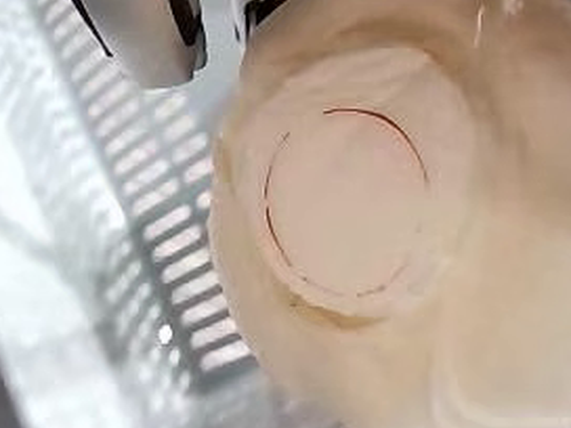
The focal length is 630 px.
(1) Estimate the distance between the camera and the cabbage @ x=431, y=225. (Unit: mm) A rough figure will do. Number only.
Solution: 84
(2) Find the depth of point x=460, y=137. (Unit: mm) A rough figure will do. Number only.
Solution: 83
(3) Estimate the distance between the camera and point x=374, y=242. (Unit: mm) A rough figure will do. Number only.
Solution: 87
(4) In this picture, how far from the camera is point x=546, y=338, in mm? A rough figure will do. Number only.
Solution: 81
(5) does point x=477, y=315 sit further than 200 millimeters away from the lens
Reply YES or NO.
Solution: NO
